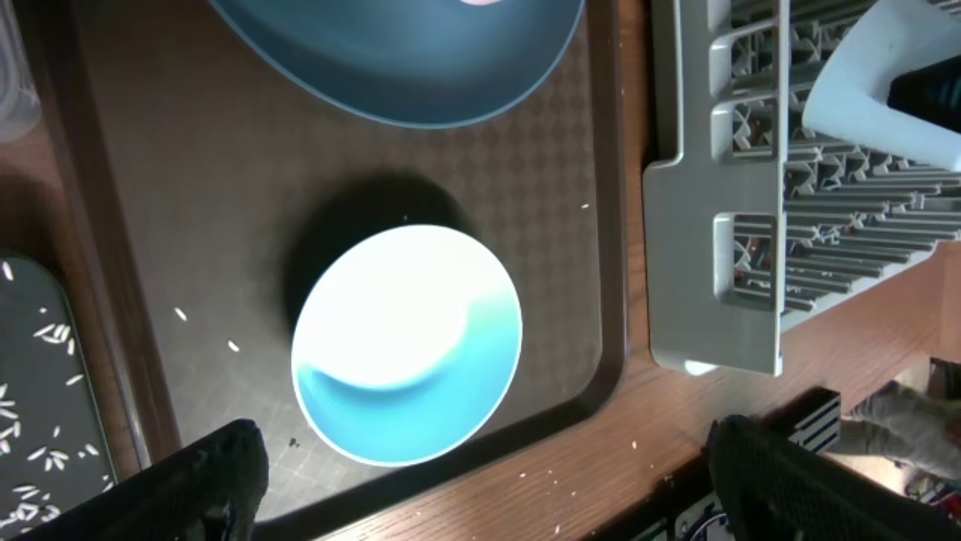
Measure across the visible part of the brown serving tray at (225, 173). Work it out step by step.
Physical size: about 30.2 cm
Edge pixels: (92, 270), (625, 257)
Size in pixels = sqrt((625 - 92)^2 + (270 - 257)^2) = 533 px
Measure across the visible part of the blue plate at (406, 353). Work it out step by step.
Physical size: about 12.0 cm
Edge pixels: (357, 460), (455, 232)
Size in pixels = sqrt((455 - 357)^2 + (460 - 232)^2) = 248 px
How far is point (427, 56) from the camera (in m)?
0.264
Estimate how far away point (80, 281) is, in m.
0.203
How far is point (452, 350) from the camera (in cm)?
29.3
